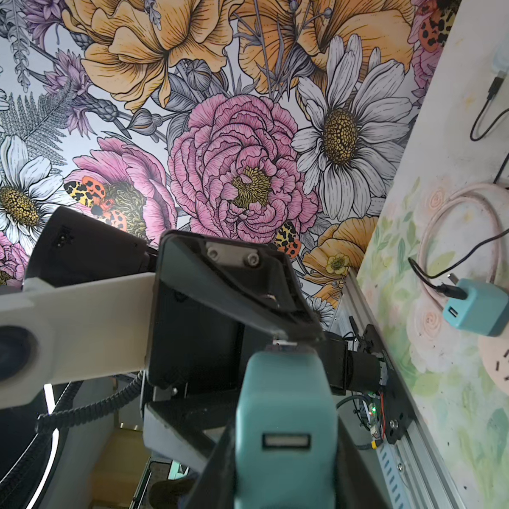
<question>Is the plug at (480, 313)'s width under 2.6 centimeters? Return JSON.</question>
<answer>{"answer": false}</answer>
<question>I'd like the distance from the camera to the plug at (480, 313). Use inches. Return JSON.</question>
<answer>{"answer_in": 9.8}</answer>
